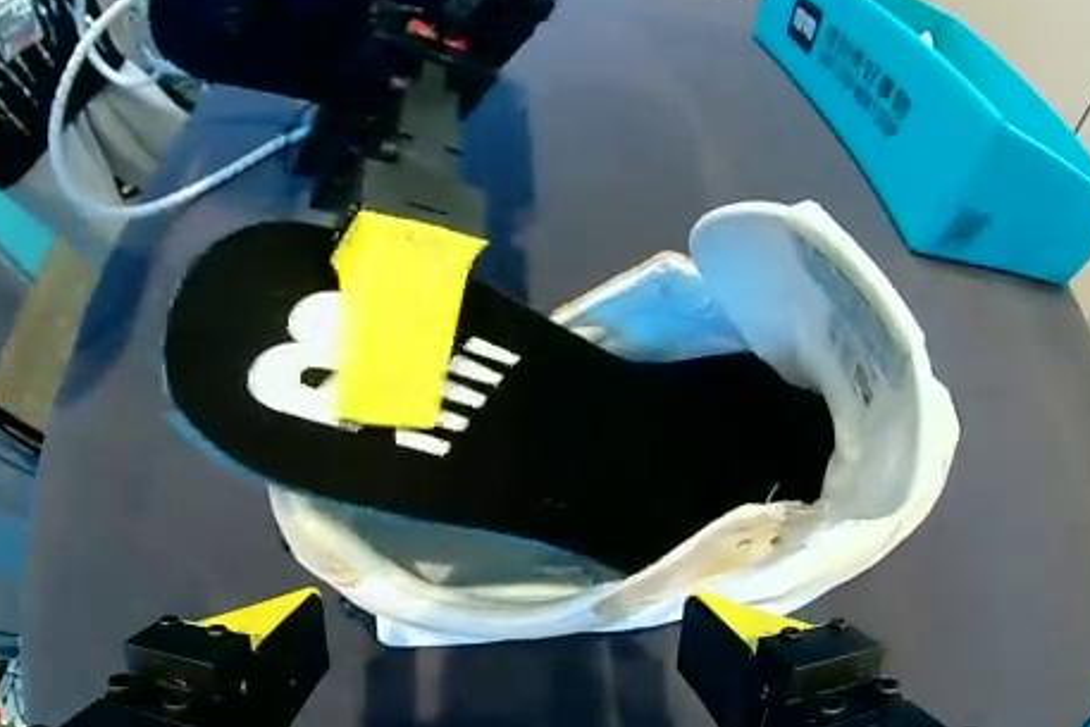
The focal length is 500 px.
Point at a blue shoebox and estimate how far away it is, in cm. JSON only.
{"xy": [866, 75], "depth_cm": 26.0}
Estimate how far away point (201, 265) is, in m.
0.082
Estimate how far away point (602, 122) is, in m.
0.330
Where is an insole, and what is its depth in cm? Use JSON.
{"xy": [246, 349], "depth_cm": 8.5}
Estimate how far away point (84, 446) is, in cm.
24.0
